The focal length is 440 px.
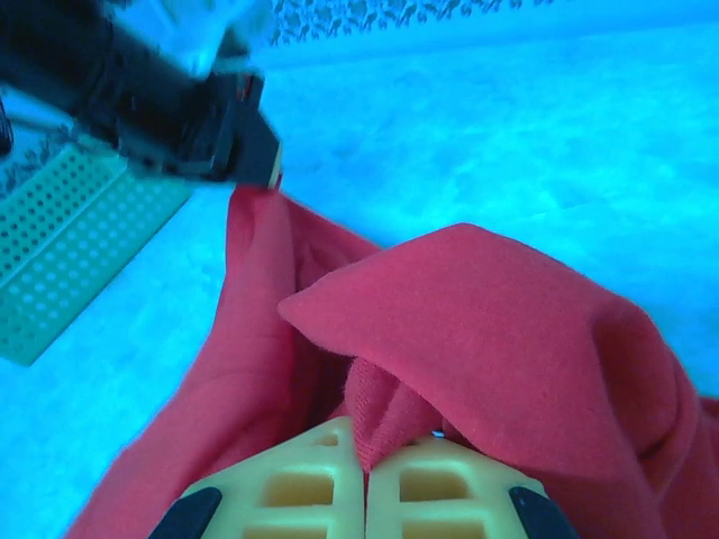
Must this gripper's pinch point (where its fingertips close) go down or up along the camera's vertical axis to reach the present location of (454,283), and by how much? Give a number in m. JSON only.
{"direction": "up", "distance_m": 0.033}

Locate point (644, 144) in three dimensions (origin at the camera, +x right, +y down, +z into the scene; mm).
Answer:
(231, -105, 354)

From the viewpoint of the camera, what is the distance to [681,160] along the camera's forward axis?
33.2 cm

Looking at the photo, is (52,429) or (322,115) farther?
(322,115)

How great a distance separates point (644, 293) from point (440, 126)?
0.897 ft

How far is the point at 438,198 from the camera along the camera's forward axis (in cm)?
40.2

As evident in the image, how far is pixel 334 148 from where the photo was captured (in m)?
0.518

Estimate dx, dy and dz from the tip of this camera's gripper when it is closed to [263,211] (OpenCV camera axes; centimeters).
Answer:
(-6.3, -7.6, 19.5)

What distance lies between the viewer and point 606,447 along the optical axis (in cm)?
7.6

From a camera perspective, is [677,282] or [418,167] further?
[418,167]

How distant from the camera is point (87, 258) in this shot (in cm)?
48.3

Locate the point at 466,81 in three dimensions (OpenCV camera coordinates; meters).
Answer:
(0.123, -0.223, 0.507)

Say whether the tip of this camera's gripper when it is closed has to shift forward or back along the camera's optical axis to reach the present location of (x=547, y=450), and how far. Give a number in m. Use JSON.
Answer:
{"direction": "back", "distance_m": 0.020}

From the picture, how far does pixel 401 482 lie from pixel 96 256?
522mm

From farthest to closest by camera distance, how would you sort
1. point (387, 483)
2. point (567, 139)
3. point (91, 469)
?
point (567, 139), point (91, 469), point (387, 483)

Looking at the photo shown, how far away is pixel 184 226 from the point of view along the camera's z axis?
53.2 centimetres

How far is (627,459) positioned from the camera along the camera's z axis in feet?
0.258

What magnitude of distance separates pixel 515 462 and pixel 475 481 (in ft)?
0.033

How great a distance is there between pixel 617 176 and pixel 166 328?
41.7 centimetres

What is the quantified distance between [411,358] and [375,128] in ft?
1.547

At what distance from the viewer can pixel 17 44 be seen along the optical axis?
18.3 centimetres

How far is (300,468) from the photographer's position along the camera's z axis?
7.1cm

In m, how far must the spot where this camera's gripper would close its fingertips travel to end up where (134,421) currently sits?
0.341

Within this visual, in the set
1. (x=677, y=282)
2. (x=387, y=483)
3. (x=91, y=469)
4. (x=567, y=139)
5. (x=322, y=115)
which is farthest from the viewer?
(x=322, y=115)

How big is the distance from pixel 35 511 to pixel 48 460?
41mm

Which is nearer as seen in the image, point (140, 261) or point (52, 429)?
point (52, 429)

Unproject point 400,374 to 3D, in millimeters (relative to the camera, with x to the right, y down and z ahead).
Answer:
(7, 18, 78)
